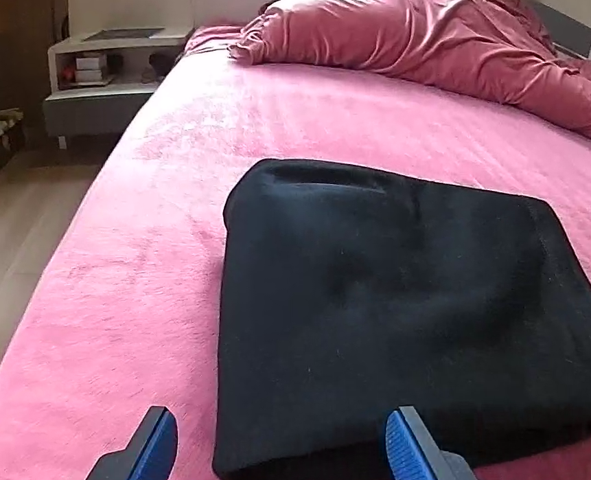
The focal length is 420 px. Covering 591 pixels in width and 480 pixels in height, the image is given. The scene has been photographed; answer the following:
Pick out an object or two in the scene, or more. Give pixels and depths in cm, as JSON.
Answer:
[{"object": "nightstand", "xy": [103, 67], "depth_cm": 140.5}, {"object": "bunched pink duvet", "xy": [462, 39], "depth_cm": 95.6}, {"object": "black pants", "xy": [399, 314], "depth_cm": 22.2}, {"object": "pink bed sheet", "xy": [167, 231], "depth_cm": 37.9}]

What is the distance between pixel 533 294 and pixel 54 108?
5.142 feet

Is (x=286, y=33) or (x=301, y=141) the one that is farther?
(x=286, y=33)

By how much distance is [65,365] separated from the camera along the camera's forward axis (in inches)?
9.96

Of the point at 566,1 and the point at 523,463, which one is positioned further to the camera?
the point at 566,1

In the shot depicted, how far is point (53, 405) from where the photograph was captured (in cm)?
22.6

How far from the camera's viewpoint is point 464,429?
178mm

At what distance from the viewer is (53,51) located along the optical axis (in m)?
1.294

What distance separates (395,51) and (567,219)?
61.9 cm

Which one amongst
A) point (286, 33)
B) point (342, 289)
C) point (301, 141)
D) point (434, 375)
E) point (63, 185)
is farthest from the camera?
point (63, 185)

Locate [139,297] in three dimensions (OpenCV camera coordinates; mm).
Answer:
(-121, 43, 310)

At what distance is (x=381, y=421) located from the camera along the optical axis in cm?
17.1

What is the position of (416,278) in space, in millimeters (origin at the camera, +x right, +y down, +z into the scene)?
(73, 22, 248)

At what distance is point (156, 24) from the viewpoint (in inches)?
58.69

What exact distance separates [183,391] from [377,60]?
3.021 ft

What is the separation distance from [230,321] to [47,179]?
140.8cm

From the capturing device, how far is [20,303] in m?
0.848

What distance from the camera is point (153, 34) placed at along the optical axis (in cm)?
139.9
